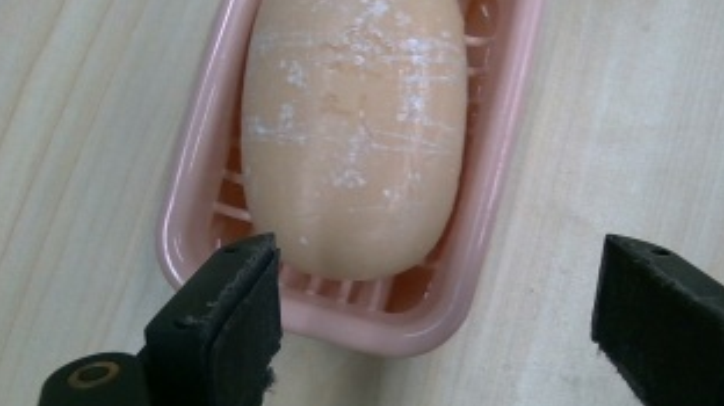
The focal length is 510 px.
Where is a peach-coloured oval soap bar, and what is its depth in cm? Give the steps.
Position in the image: (356, 77)
Edges: (242, 119), (465, 119)
Span in the image = 465 - 242 = 223 px
Real span ≈ 5.5 cm
Distance = focal length · real span / span in the image = 510 · 5.5 / 223 = 12.6 cm
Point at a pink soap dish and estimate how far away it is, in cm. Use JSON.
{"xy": [393, 316], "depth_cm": 13.7}
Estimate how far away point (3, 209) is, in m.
0.16
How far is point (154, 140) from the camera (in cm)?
16.2
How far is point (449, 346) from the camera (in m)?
0.16
